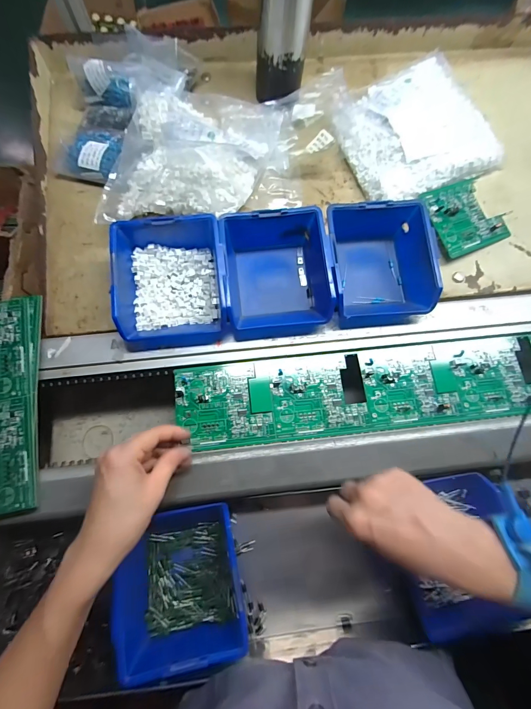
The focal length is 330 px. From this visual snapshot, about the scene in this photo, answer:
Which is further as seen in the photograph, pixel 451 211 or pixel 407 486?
pixel 451 211

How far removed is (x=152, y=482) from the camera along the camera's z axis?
28.8 centimetres

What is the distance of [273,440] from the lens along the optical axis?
14.59 inches

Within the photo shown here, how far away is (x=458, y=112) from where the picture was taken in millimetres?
449

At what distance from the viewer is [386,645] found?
0.31 m

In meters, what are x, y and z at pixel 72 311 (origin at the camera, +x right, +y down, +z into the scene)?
(-0.238, -0.053, 0.408)

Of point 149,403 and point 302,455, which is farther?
point 149,403

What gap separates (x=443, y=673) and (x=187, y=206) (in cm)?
56.3

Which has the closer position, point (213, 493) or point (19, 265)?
point (213, 493)

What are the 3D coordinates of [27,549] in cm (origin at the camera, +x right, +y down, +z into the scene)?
(-26.1, 21.4, 36.4)

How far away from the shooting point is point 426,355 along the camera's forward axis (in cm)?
40.3

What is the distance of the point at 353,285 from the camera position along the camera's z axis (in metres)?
0.43

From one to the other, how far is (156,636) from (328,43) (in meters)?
0.78

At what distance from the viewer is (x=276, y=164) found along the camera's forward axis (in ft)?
1.45

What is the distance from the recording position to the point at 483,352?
40.4 cm

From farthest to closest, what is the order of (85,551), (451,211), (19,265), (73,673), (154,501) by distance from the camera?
(19,265)
(451,211)
(73,673)
(154,501)
(85,551)

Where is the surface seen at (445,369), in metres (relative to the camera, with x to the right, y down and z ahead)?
(0.216, 0.018, 0.399)

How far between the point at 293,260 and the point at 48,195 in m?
0.33

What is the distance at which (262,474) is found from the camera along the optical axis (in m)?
0.35

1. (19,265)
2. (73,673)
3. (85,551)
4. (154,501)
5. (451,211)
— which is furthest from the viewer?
(19,265)

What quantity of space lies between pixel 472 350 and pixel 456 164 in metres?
0.25

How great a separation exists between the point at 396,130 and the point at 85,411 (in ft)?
1.88

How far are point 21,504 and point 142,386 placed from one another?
0.19 metres
